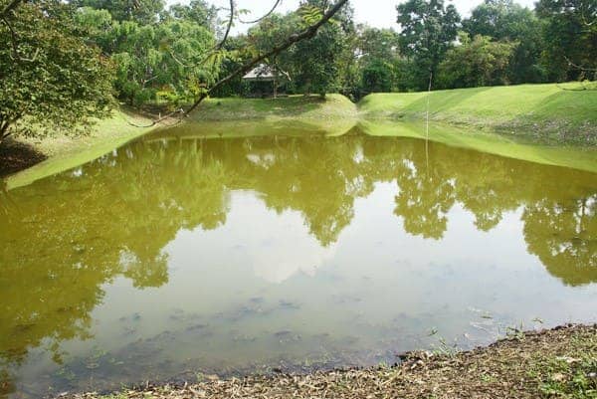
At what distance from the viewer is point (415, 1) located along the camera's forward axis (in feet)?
188

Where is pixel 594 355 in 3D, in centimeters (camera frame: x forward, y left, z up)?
(453, -287, -152)

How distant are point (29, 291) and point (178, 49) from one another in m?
30.7

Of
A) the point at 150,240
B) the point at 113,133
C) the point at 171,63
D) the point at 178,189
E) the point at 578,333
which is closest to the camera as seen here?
the point at 578,333

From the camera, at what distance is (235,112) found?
46.0 metres

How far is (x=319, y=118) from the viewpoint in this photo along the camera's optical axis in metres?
44.9

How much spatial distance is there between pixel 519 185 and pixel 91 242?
42.3 ft

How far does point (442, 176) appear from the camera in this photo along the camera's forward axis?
1697 cm

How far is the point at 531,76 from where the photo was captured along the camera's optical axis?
160 feet

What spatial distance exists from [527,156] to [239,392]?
61.9 feet

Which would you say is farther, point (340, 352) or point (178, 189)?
point (178, 189)

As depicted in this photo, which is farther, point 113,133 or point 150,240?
point 113,133

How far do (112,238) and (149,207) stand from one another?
279 centimetres

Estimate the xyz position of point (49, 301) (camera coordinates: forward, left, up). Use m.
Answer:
(7.58, 4.05, -1.66)

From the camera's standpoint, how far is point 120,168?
19.2 m

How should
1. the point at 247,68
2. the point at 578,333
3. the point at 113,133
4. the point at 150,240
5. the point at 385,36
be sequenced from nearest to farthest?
the point at 247,68 → the point at 578,333 → the point at 150,240 → the point at 113,133 → the point at 385,36

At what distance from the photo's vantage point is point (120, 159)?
843 inches

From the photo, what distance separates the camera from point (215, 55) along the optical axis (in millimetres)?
2525

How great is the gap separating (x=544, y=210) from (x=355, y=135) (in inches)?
734

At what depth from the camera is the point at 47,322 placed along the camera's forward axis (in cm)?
693

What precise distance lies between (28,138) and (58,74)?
213 inches

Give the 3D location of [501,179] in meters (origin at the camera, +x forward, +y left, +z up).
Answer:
(16.28, -7.10, 0.69)

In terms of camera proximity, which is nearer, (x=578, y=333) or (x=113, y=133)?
(x=578, y=333)
